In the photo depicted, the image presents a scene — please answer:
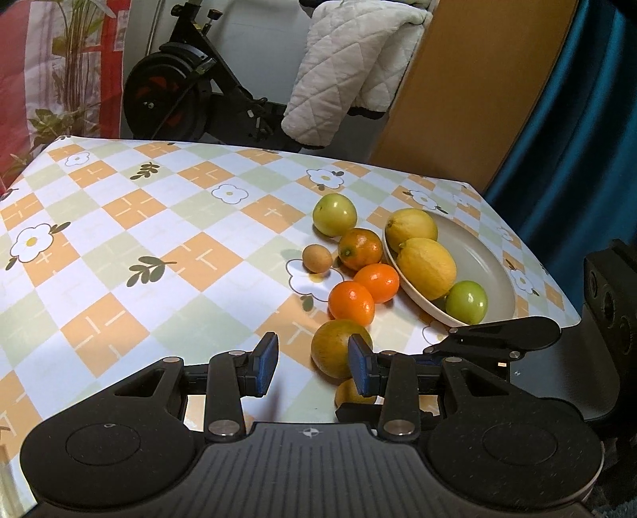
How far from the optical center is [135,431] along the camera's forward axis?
0.167 ft

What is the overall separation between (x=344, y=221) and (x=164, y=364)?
241 mm

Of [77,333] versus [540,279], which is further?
[540,279]

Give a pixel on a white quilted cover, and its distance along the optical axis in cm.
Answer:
[350, 67], 63.7 cm

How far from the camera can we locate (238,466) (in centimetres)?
4.6

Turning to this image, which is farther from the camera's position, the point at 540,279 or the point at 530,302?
the point at 540,279

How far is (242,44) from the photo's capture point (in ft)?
3.319

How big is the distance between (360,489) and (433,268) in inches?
9.60

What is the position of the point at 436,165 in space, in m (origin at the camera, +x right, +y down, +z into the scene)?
(0.311, -0.258, 0.662)

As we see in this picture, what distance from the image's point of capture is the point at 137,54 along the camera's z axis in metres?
0.929

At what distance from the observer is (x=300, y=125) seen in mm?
759

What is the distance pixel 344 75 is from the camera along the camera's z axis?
65.3 cm

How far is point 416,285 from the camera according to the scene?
267 mm

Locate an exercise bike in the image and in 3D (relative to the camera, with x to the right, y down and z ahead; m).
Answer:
[174,92], at (-0.522, -0.680, 0.907)

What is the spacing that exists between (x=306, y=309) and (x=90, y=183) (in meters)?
0.295

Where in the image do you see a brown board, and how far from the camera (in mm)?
(473,87), 505 mm

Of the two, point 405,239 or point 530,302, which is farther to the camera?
point 530,302

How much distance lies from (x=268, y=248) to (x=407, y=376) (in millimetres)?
217

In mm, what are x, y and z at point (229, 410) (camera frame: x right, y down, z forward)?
(-20, 35, 67)

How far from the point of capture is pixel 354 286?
23.7 centimetres
